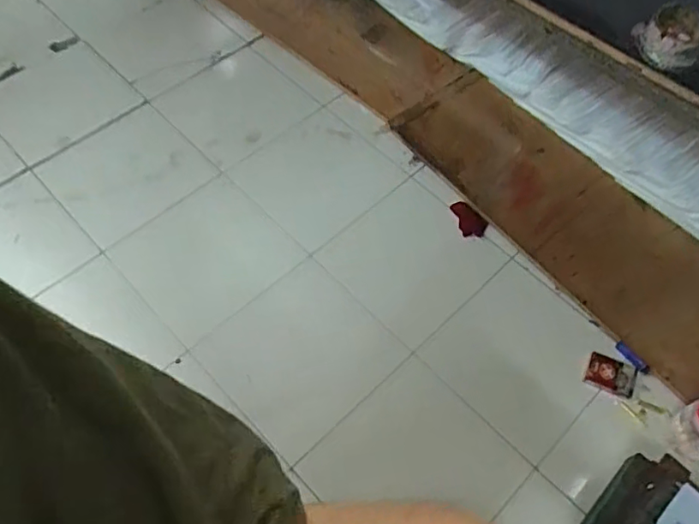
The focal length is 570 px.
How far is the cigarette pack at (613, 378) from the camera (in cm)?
106.8
